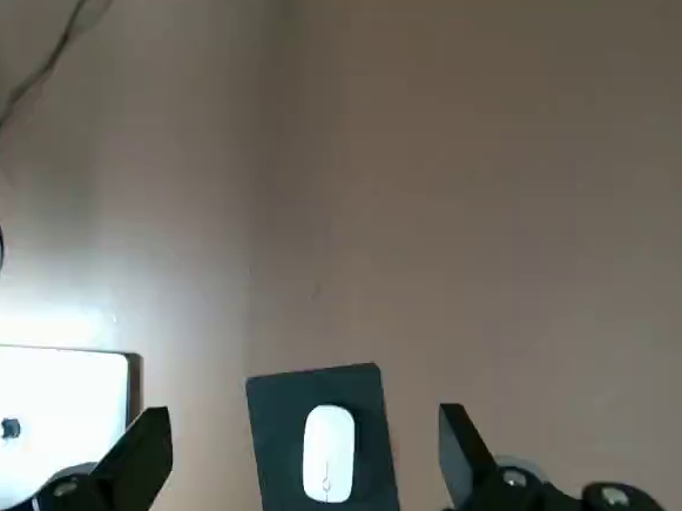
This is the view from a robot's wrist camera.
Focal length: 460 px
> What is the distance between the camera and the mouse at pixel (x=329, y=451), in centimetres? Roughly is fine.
About 52 centimetres.
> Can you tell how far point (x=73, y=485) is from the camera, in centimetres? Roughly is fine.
The depth is 9 centimetres.
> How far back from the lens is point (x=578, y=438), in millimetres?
Somewhere near 517 millimetres.
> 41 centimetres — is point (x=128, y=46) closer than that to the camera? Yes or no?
No
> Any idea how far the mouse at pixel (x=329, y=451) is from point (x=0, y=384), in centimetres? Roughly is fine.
Around 44 centimetres.
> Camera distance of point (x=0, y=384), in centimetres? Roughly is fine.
It's about 58 centimetres away.
